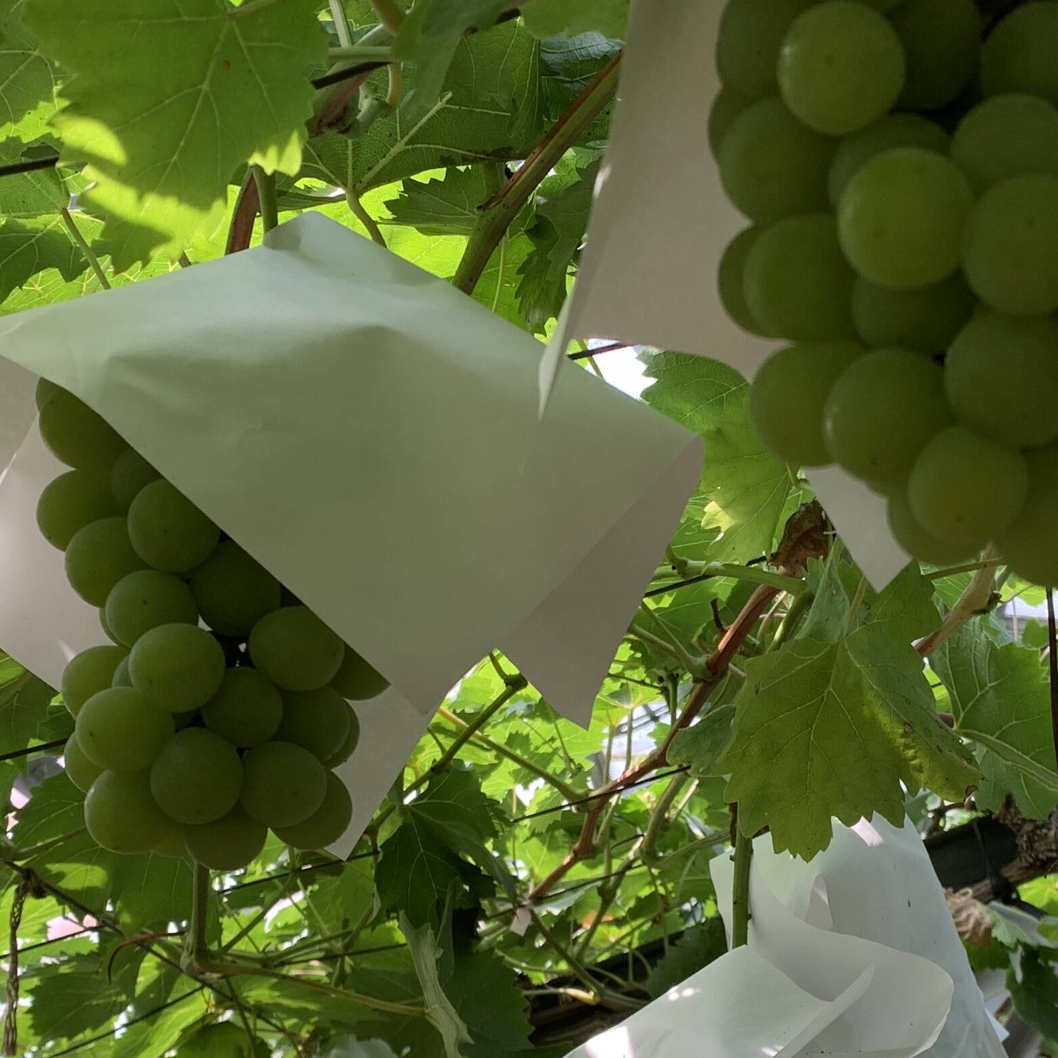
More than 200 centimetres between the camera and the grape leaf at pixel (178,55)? no
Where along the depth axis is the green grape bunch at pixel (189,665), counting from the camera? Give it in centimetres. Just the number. 76.4
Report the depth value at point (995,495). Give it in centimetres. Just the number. 59.3
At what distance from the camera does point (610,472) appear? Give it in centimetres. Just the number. 73.7
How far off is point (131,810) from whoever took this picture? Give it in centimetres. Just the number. 77.3
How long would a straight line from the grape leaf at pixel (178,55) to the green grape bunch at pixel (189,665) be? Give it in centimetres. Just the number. 31.9
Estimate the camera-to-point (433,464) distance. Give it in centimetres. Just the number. 73.3
